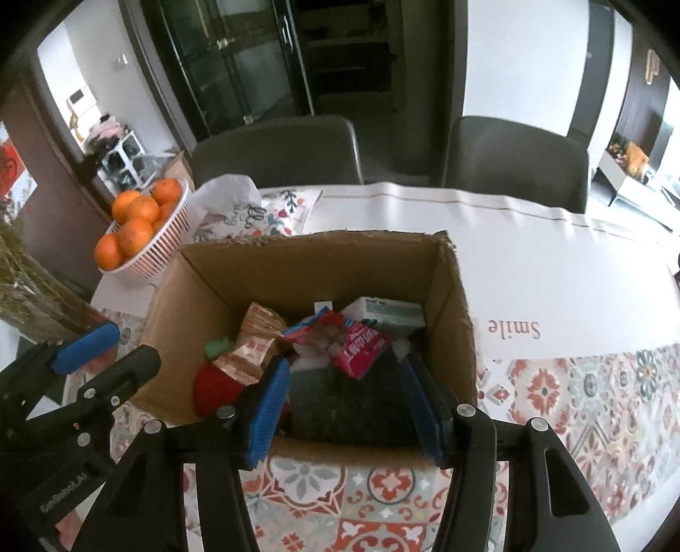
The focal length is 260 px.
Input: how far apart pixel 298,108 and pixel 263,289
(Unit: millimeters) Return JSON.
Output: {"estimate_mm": 1281}
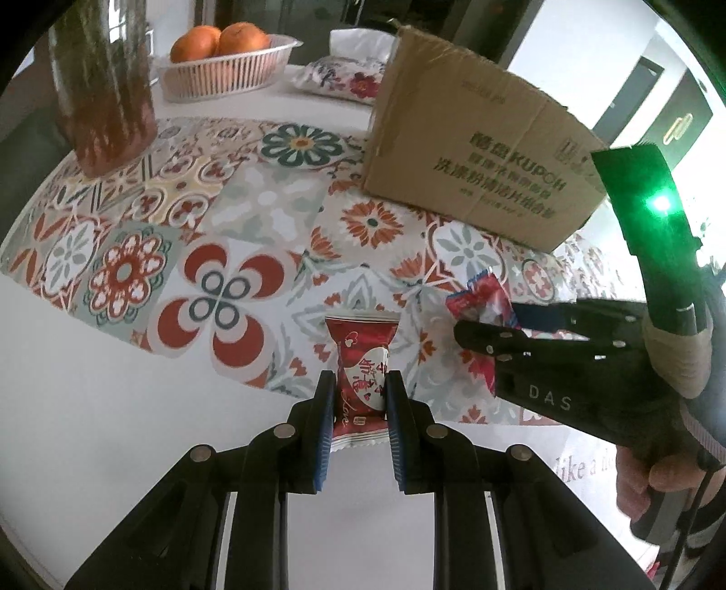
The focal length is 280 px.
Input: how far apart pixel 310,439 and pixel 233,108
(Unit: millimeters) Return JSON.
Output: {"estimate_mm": 413}
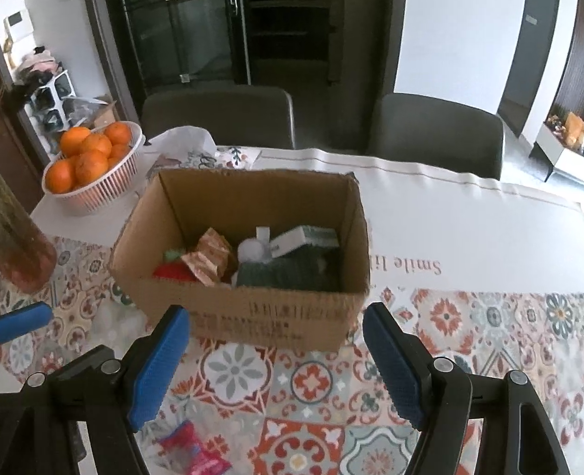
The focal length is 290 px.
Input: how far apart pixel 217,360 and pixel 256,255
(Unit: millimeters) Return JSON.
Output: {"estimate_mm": 141}
